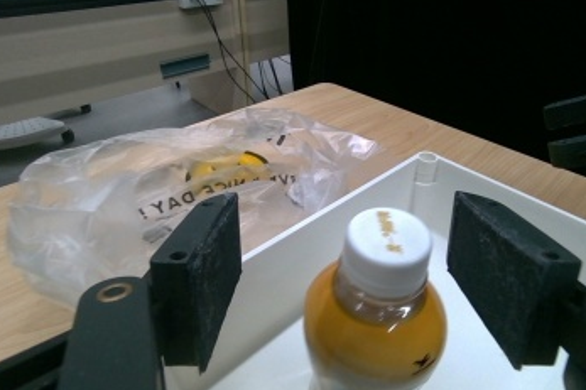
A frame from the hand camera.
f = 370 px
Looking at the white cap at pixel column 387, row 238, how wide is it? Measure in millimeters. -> About 27 mm
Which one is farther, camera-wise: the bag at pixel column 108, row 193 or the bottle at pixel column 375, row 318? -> The bag
